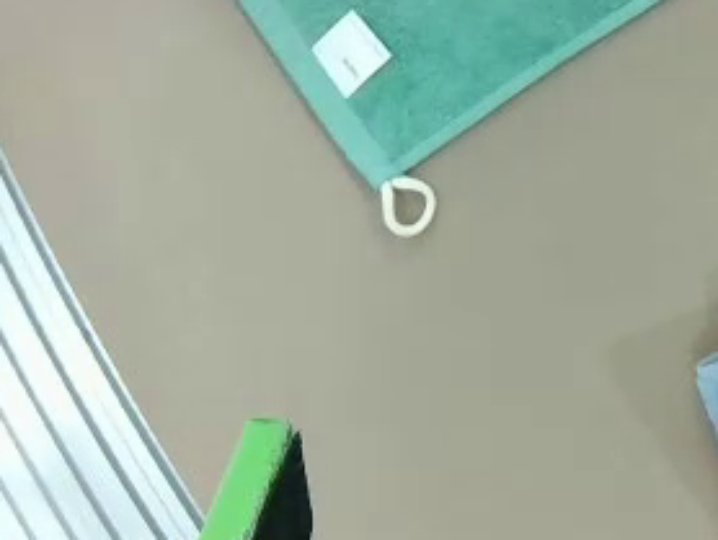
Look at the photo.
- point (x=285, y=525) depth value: 12.7cm
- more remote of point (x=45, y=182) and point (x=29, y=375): point (x=29, y=375)
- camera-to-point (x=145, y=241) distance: 48.8cm
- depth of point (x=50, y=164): 49.7cm
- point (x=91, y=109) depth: 49.6cm
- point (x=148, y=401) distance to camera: 48.2cm
